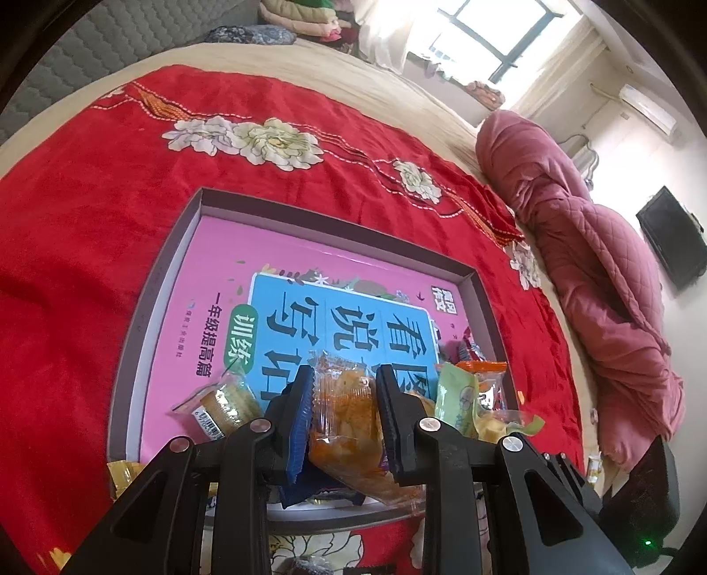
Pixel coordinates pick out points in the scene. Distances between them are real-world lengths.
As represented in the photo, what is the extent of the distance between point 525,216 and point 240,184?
0.711m

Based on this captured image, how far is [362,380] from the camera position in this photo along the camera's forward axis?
123 millimetres

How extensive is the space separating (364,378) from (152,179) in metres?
0.254

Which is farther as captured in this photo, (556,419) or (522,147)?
(522,147)

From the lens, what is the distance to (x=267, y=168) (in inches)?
10.50

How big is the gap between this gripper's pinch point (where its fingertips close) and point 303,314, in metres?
0.082

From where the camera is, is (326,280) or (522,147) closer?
(326,280)

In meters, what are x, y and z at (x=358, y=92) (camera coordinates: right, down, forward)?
(0.029, -0.588, 0.597)

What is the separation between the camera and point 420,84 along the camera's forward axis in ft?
6.361

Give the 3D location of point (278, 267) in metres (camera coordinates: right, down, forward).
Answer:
(-0.056, -0.028, 0.213)

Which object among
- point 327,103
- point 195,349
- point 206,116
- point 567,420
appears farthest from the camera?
point 327,103

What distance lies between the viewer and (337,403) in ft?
0.368

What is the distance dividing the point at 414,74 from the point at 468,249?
2604 mm

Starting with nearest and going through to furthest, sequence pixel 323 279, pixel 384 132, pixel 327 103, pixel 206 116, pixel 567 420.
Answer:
1. pixel 323 279
2. pixel 206 116
3. pixel 567 420
4. pixel 327 103
5. pixel 384 132

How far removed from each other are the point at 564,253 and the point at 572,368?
0.319 m

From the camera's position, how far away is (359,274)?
0.248 meters

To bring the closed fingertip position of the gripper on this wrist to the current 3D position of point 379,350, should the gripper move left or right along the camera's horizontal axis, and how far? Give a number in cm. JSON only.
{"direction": "right", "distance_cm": 2.6}

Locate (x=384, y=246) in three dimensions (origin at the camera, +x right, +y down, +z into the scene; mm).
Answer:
(36, -55, 259)

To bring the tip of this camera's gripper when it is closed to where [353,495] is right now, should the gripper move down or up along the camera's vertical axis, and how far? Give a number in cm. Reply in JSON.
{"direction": "down", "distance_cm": 7.8}

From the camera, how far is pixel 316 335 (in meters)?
0.196

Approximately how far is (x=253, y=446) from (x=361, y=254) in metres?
0.218

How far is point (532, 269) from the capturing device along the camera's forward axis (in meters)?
0.462

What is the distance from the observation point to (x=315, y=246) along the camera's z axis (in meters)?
0.241

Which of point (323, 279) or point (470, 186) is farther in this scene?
point (470, 186)

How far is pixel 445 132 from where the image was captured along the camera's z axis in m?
0.762

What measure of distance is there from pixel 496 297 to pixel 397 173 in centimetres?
22.9

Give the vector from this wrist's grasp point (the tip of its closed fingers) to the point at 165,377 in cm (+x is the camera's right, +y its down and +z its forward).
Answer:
(-10.9, 1.0, 0.2)
